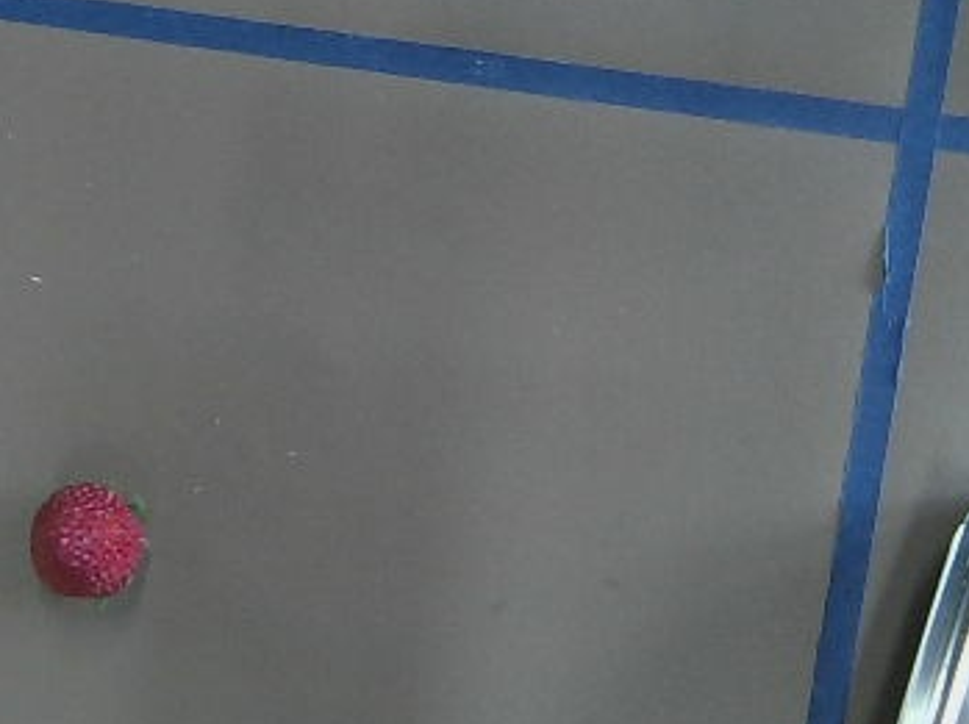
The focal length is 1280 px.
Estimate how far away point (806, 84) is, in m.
0.36
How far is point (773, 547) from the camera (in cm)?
35.5
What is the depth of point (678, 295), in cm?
35.9
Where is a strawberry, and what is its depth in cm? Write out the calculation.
Pixel: (87, 533)
Edge pixels: (31, 540), (145, 540)
Size in pixels = 145 - 31 = 114 px
Physical size ≈ 3.0 cm
Depth = focal length · physical size / size in pixels = 1280 · 3.0 / 114 = 33.7 cm
